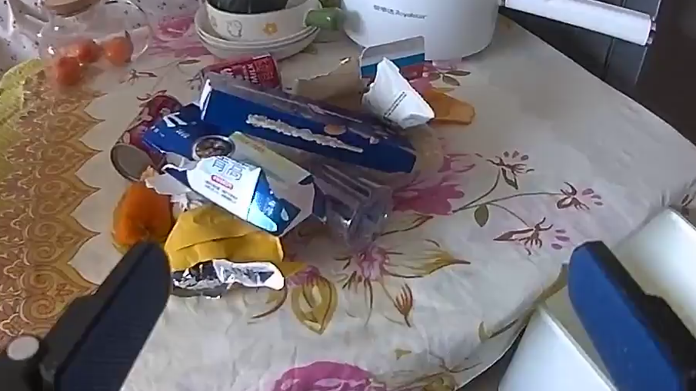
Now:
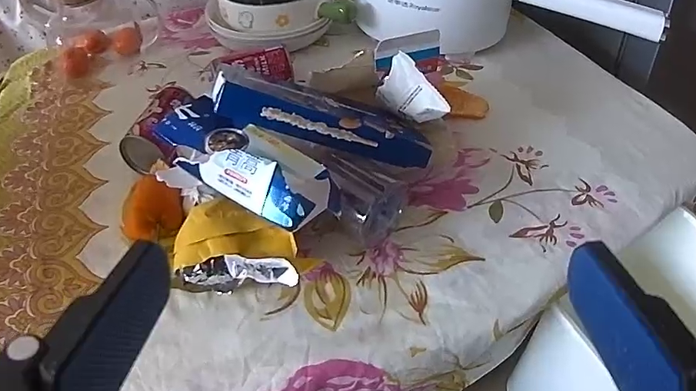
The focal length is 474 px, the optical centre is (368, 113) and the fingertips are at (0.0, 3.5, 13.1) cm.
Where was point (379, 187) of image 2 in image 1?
[364, 192]
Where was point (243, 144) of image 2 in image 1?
[229, 151]
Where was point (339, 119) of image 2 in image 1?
[324, 125]
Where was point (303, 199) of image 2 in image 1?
[287, 204]
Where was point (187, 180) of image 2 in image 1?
[176, 187]
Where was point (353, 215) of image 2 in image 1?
[338, 220]
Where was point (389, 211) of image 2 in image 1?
[374, 216]
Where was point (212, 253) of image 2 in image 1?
[200, 258]
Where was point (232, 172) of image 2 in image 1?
[218, 178]
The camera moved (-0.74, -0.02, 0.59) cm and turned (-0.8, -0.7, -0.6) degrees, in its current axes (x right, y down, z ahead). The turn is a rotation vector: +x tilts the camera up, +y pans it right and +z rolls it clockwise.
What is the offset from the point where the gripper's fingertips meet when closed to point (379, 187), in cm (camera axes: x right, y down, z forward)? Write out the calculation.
Match in image 1: (364, 192)
Lens distortion: small
Without the rotation = (364, 192) rotated by (0.8, 0.7, 0.6) degrees = (369, 185)
Parallax in x = 369 - 379 = -10 px
Pixels from centre = 369 - 368 = 1 px
Depth = (focal length * move right - pixels from centre * move ahead) / parallax = (474 * (-0.74) - 1 * 0.59) / (-10) = (-350.76 - 0.59) / (-10) = -351.35 / (-10) = 35.1 cm
Right of the camera = (x - centre x) * depth / focal length = (379 - 368) * 35.1 / 474 = 0.8 cm
Down from the camera = (y - centre y) * depth / focal length = (187 - 113) * 35.1 / 474 = 5.5 cm
Offset = (right, down, depth) - fingertips = (0.8, 5.5, 35.1) - (0.0, 3.5, 13.1) = (0.8, 2.0, 22.0) cm
Between the fingers? no
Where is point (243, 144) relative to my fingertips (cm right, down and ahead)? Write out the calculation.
Match in image 1: (229, 151)
Lens distortion: small
Without the rotation = (229, 151) rotated by (0.8, 0.7, 0.6) degrees = (235, 143)
Parallax in x = 235 - 243 = -8 px, too small to triangulate
Depth by eye ~ 31.3 cm
Right of the camera ~ -8.4 cm
Down from the camera ~ 2.1 cm
Offset = (right, down, depth) - fingertips = (-8.4, 2.1, 31.3) - (0.0, 3.5, 13.1) = (-8.4, -1.4, 18.2) cm
Between the fingers? no
